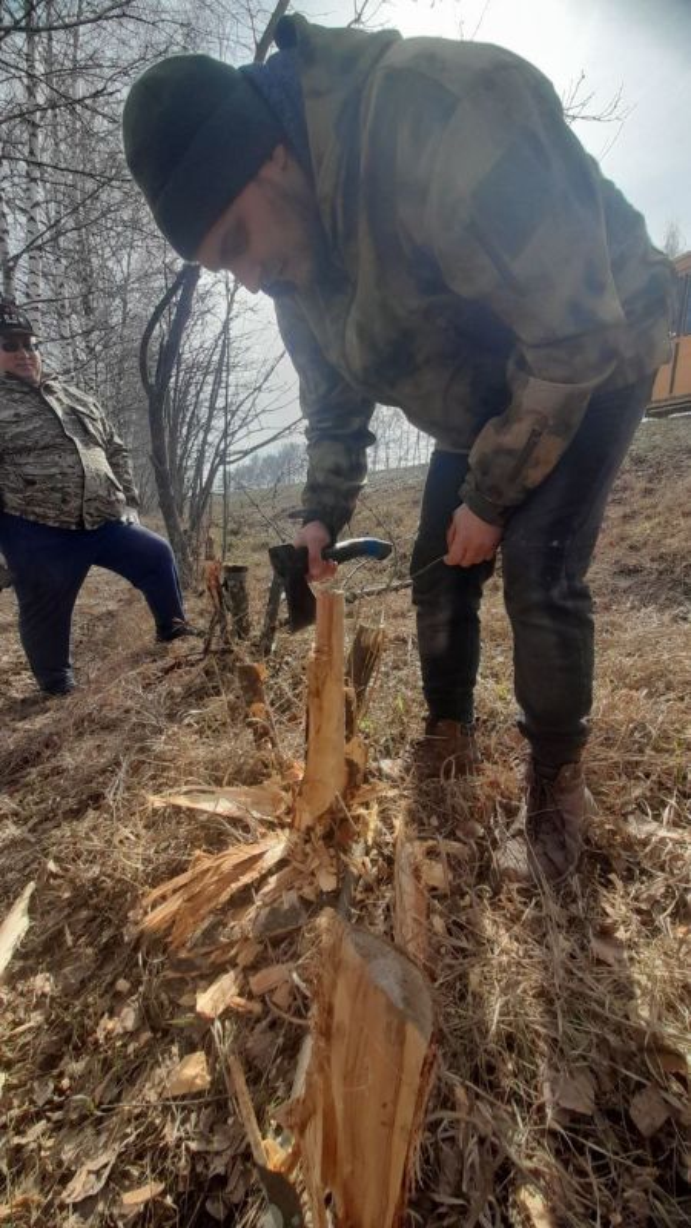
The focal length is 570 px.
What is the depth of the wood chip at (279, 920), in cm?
142.2
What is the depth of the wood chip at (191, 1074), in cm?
115.7
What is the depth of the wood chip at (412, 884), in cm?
136.6
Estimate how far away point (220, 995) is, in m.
1.255
